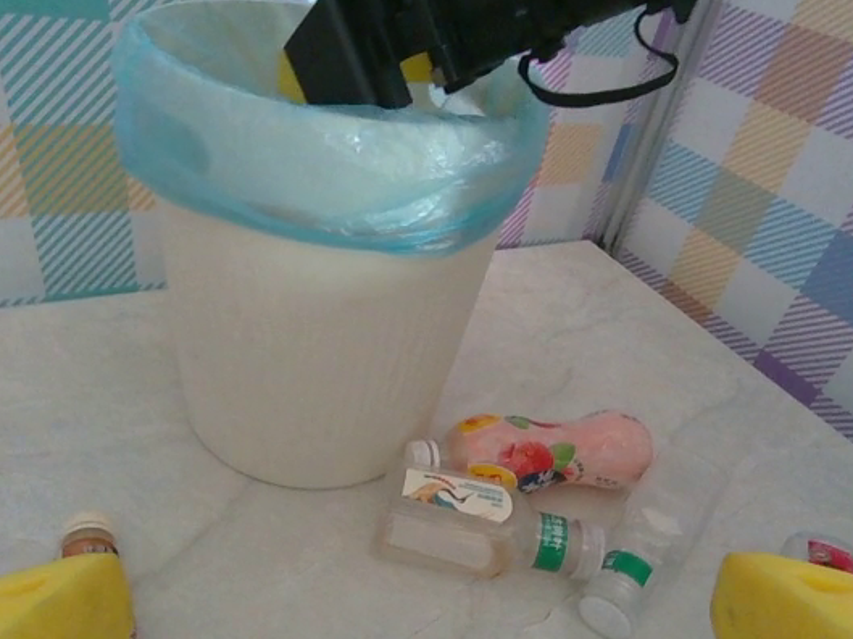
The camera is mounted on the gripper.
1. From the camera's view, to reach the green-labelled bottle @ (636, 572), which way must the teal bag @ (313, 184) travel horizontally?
right
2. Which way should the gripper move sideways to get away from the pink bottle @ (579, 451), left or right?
left
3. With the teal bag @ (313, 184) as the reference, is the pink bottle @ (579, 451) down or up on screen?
down
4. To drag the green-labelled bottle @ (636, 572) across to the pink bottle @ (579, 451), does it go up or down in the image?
up
